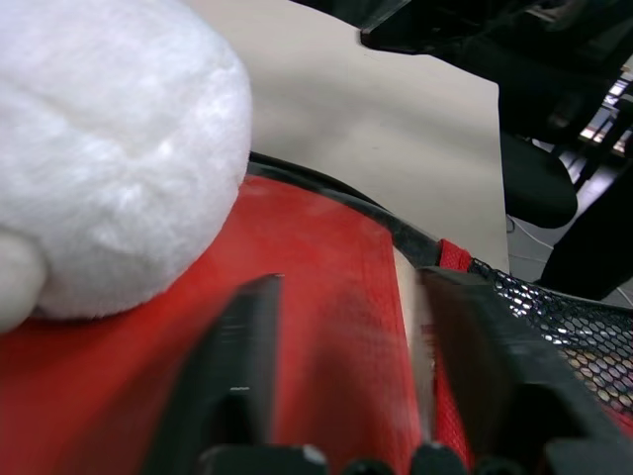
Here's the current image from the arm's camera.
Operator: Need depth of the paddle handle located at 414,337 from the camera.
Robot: That's 12.4 cm.
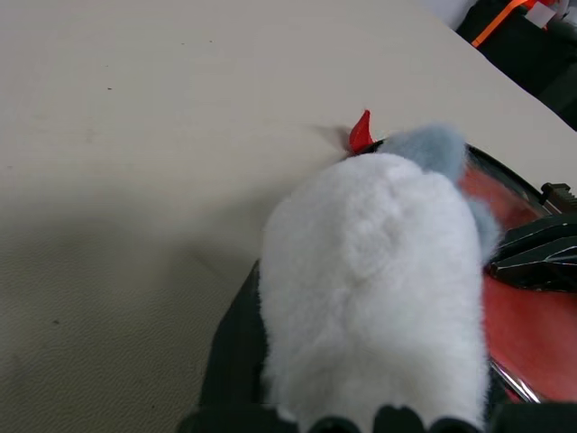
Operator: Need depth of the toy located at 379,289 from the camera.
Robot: That's 5.6 cm.
